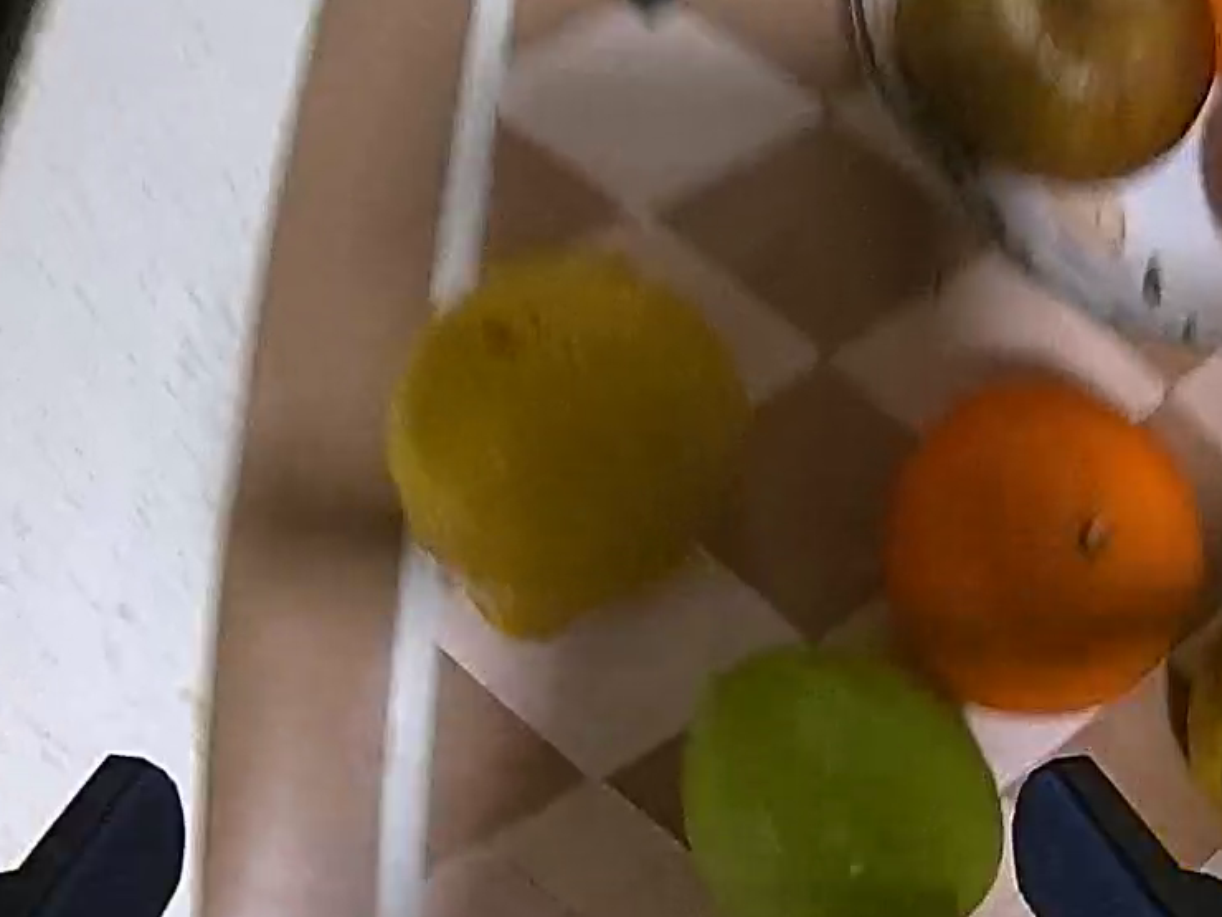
### what is distance of the red-green apple to the camera
1: 33 centimeters
2: 49 centimeters
3: 23 centimeters
4: 15 centimeters
4

### Would the yellow fruit go between two walls 4 centimeters apart?
1: No
2: Yes
1

### What depth would a depth sensor at the camera report for the yellow fruit?
1: 11 centimeters
2: 15 centimeters
2

